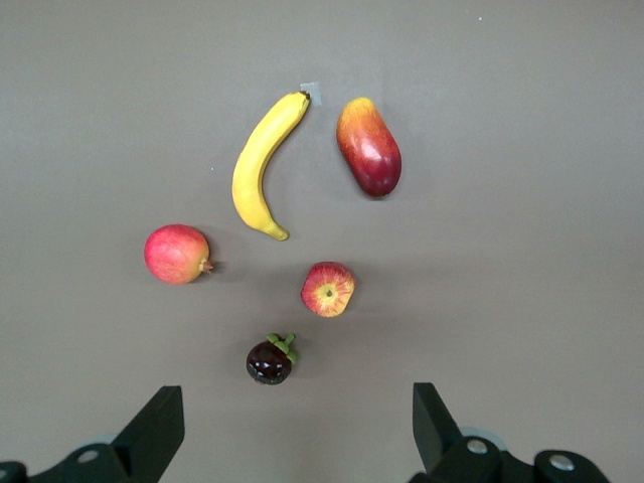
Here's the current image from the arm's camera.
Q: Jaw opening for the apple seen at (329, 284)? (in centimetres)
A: 6.0 centimetres
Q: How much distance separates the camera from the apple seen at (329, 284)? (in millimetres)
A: 485 millimetres
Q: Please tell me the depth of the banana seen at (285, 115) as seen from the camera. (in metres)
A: 0.471 metres
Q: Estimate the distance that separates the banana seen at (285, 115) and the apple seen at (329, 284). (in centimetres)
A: 21.3 centimetres
